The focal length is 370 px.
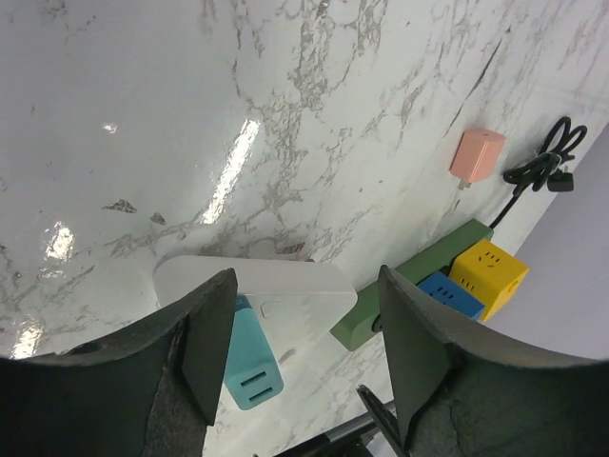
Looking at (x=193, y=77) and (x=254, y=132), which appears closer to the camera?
(x=193, y=77)

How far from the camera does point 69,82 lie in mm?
137

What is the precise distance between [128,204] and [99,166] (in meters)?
0.023

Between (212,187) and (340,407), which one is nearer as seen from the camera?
(212,187)

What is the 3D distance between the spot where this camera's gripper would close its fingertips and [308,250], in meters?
0.140

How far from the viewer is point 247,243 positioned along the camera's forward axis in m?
0.241

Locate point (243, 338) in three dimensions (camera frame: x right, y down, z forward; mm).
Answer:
(-32, 52, 180)

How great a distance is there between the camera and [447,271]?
430 millimetres

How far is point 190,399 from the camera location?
93 millimetres

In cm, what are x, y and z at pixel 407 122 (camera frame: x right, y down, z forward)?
(7.4, -8.2, 28.3)

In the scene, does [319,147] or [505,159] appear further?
[505,159]

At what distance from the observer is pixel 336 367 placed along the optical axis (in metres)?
0.449

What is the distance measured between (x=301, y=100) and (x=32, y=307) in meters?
0.170

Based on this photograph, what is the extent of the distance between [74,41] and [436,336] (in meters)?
0.153

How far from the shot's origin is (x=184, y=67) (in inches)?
6.30

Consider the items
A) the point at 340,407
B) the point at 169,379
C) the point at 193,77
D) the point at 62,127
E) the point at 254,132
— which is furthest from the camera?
the point at 340,407

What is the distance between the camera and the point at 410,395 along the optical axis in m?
0.101

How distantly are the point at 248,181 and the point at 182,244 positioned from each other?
0.052 meters

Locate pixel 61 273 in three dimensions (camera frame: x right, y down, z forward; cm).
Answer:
(-11.6, 2.0, 17.3)

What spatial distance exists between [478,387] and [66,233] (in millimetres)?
173

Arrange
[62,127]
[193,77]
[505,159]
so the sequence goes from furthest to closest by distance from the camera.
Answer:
1. [505,159]
2. [193,77]
3. [62,127]

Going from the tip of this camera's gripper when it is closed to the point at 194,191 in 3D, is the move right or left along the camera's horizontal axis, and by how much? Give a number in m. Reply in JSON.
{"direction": "left", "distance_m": 0.059}

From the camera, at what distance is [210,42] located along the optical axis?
0.161m

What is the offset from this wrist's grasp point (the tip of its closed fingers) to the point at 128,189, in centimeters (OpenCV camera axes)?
(-8.3, -3.7, 2.4)

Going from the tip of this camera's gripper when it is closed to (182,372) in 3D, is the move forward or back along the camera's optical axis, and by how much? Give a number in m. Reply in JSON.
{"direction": "back", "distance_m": 0.062}

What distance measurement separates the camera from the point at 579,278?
72.8 centimetres

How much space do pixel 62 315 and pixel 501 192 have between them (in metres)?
0.504
